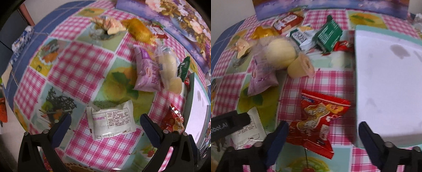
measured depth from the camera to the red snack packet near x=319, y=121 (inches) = 4
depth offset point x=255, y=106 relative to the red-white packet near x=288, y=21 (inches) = -3
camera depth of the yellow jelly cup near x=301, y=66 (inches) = 7
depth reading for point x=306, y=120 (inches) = 5
